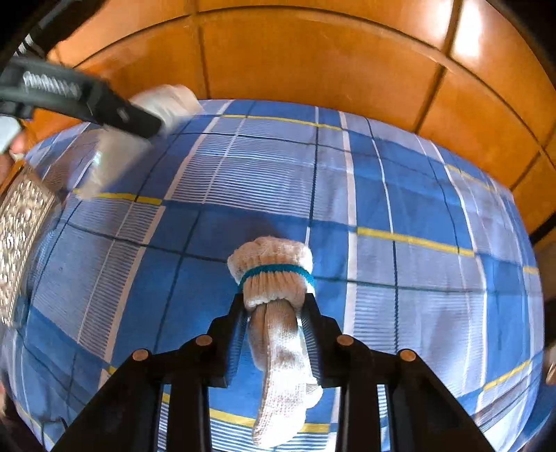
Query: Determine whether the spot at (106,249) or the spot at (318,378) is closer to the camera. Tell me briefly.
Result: The spot at (318,378).
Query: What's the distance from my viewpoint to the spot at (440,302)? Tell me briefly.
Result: That's 14.4 centimetres.
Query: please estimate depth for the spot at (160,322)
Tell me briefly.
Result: Close to 13.2 centimetres.
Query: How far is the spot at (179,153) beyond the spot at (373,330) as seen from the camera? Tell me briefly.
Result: by 7.7 centimetres
